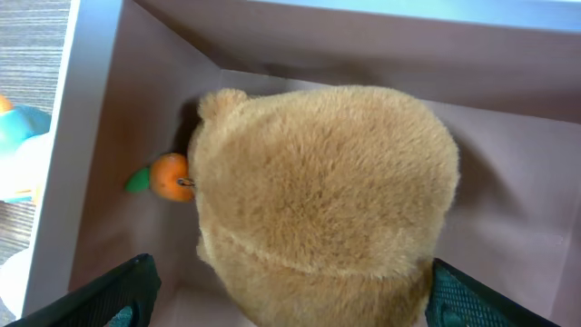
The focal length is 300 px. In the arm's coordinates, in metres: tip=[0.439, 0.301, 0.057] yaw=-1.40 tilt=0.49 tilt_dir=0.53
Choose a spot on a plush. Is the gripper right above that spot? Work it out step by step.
Plush: pixel (323, 163)
Spot straight below the gripper: (287, 270)
Offset right in the picture: about 0.012 m
Offset up in the picture: about 0.034 m
Picture right, in the arm's axes = (cos(yaw), sin(yaw)) = (cos(-1.40), sin(-1.40)) = (0.170, -0.985)
Picture up, in the arm's axes = (-sin(yaw), cos(yaw)) = (0.985, 0.170)
Move = offset right * picture right + offset up * picture up = 0.012 * (0.170, -0.985) + 0.034 * (0.985, 0.170) = (0.036, -0.006) m
New position = tip + move = (0.439, 0.301) + (0.036, -0.006) = (0.475, 0.295) m
Length of the move = sqrt(0.036^2 + (-0.006)^2) = 0.036 m
Lined up (within 0.02 m)? 0.036 >= 0.02, so no
